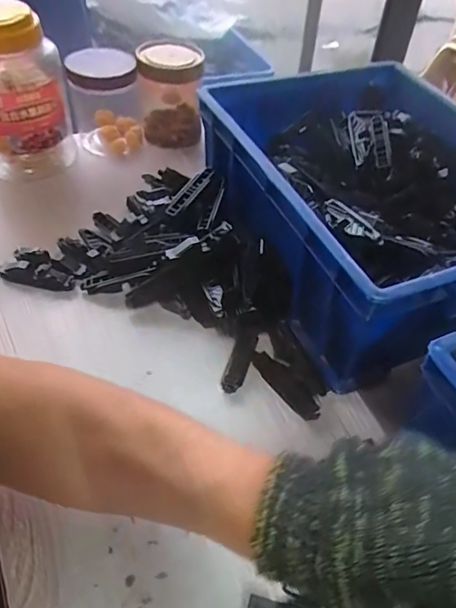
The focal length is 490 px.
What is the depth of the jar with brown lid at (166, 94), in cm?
64.3
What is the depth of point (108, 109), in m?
0.580
